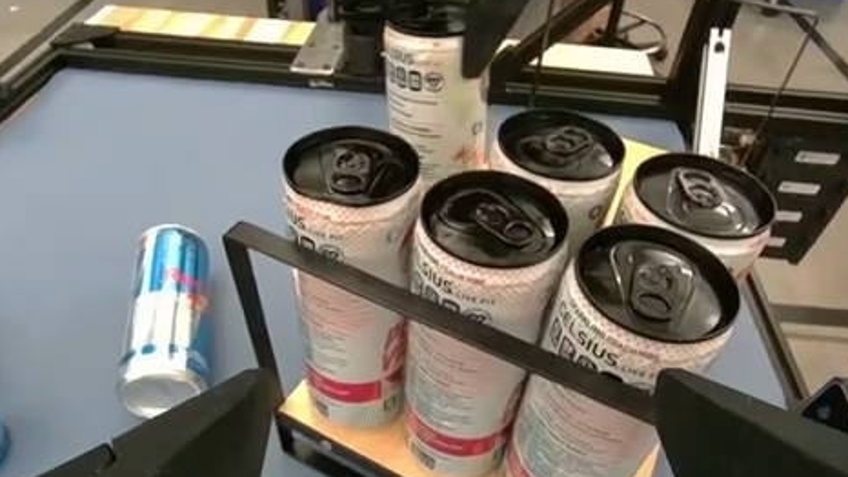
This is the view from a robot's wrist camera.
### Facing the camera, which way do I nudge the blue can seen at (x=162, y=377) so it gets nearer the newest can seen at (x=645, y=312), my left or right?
Left

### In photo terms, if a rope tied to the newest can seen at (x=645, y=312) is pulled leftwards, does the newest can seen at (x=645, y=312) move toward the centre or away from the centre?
Toward the centre

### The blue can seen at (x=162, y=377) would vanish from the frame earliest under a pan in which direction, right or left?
Right

